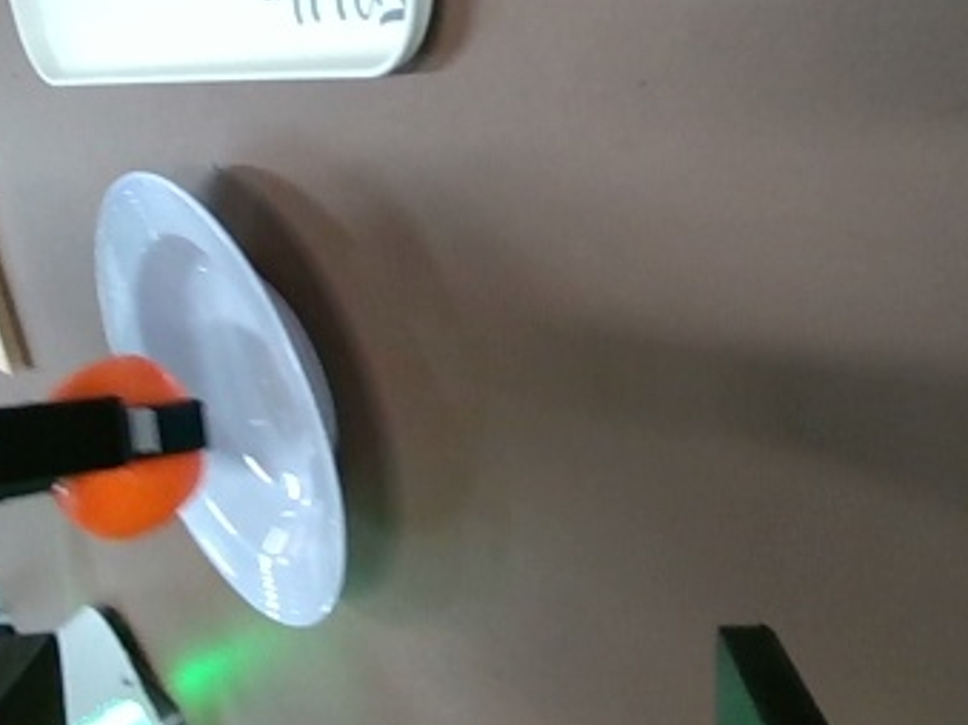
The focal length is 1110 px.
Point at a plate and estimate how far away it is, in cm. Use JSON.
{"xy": [184, 301], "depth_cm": 54.3}
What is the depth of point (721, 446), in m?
0.30
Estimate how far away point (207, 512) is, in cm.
57.0
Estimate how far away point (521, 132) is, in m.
0.33
